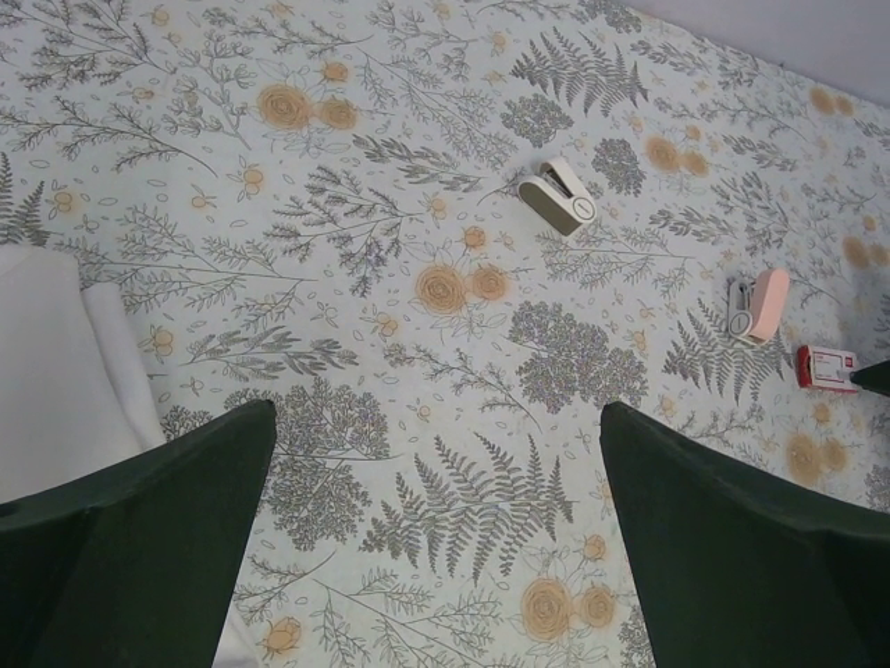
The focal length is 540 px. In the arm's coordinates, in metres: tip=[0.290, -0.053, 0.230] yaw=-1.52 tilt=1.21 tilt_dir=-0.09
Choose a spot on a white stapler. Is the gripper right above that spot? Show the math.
White stapler: pixel (558, 195)
Spot straight below the gripper: (326, 468)
Offset right in the picture ≈ 0.166 m
Offset up in the picture ≈ 0.217 m
Picture right, in the arm's axes = (cos(yaw), sin(yaw)) = (cos(-1.52), sin(-1.52)) = (0.051, -0.999)
Picture up, in the arm's axes = (-sin(yaw), cos(yaw)) = (0.999, 0.051)
Move = offset right × picture right + offset up × picture up = 0.166 × (0.051, -0.999) + 0.217 × (0.999, 0.051) = (0.225, -0.155) m
Goal = tip + move = (0.290, -0.053) + (0.225, -0.155) = (0.515, -0.208) m
Length of the move = √(0.225² + (-0.155)²) = 0.273 m
Lined up (within 0.02 m)? 0.273 ≥ 0.02, so no
